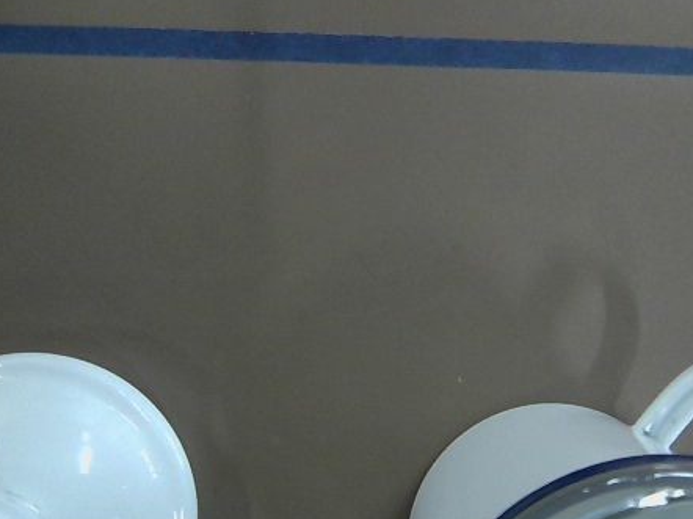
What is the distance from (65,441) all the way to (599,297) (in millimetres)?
184

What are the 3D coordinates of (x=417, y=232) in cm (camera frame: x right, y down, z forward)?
(2.5, -0.9, 25.2)

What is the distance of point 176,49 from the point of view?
0.25 meters

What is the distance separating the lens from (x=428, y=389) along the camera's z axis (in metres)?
0.25

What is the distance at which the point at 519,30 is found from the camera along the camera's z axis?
25.1cm

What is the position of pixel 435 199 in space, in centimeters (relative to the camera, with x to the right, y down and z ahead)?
(3.1, -2.1, 25.2)

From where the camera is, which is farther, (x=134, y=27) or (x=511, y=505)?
(x=134, y=27)

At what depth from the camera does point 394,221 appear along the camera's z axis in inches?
9.92

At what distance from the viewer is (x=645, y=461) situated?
16.0 centimetres

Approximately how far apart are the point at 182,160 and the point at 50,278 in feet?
0.20

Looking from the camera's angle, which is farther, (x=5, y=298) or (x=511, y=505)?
(x=5, y=298)

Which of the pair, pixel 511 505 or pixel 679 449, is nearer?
pixel 511 505

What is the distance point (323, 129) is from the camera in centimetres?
25.2

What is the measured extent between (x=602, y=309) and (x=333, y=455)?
0.352 feet

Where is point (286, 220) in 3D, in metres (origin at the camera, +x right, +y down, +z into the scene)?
(-0.021, -0.013, 0.252)

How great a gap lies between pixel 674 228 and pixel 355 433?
133 millimetres

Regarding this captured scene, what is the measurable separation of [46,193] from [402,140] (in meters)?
0.12

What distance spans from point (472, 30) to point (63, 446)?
0.630 ft

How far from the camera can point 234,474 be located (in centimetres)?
25.4

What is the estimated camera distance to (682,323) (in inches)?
9.91

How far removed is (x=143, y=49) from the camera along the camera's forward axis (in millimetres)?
252
